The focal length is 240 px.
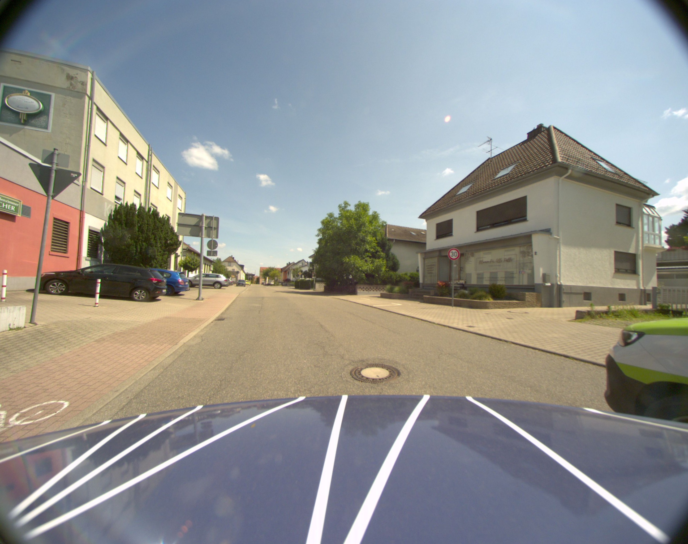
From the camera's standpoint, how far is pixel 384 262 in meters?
26.3

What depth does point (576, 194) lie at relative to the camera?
1344 cm

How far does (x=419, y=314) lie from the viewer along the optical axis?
10590 mm

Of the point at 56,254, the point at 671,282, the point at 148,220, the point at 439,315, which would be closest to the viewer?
the point at 439,315

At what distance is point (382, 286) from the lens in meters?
24.3

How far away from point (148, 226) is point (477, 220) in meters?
21.4

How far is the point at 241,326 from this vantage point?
8.17 meters

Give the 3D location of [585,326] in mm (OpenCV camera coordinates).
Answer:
(7340, 1572, 7376)

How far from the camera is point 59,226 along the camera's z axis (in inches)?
443

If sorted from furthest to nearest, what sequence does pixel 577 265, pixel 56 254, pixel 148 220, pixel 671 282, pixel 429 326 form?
pixel 671 282 > pixel 148 220 > pixel 577 265 > pixel 56 254 > pixel 429 326

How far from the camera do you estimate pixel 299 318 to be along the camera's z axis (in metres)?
9.68

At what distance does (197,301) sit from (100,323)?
6462mm

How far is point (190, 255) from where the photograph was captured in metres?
33.6

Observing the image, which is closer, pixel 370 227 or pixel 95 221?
pixel 95 221

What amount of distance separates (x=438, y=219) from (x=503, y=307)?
11.4 m

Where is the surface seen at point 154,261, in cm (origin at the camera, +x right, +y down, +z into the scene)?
(-1170, -81, 1482)

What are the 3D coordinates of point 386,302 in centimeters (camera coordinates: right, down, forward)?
(275, 184, 1607)

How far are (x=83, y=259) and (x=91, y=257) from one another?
866 mm

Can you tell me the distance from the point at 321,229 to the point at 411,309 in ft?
55.4

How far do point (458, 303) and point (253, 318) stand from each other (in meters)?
9.60

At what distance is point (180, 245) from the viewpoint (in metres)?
16.0

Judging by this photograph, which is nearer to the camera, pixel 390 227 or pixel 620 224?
pixel 620 224
